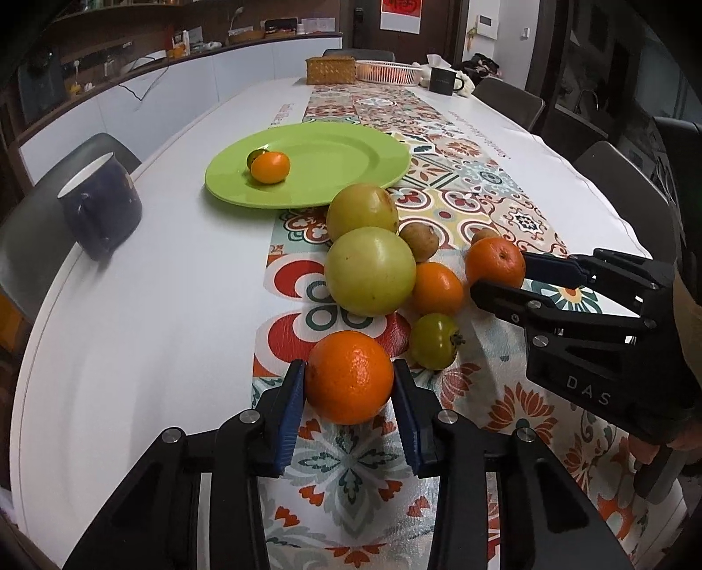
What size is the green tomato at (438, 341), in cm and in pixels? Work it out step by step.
True size ≈ 2.4 cm
Edge pixels: (409, 339), (455, 343)
Apparent size = √((455 - 409)² + (343 - 339)²) = 46 px
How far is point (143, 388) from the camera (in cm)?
12.6
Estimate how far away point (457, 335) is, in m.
0.131
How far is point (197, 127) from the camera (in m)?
0.433
